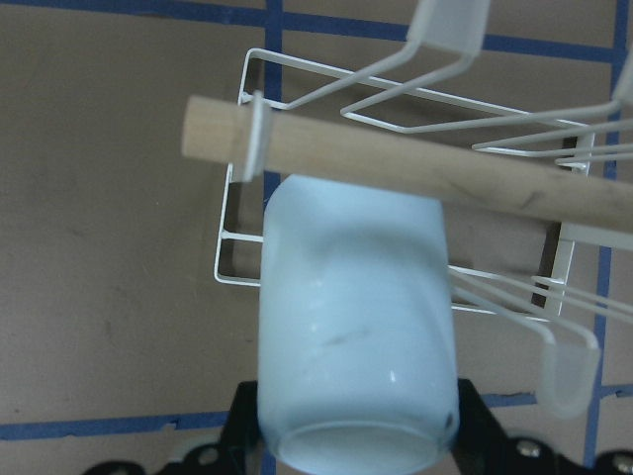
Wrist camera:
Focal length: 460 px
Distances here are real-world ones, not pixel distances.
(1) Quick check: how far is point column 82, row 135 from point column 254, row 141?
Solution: About 20 centimeters
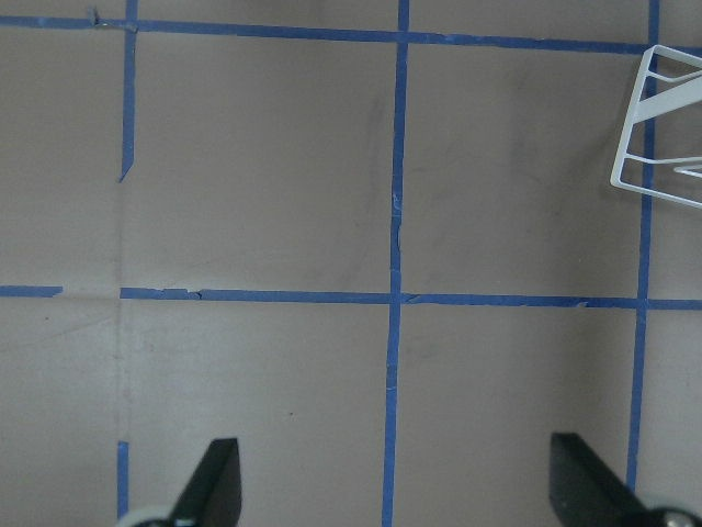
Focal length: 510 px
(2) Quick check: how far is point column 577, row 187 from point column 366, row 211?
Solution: About 20 centimeters
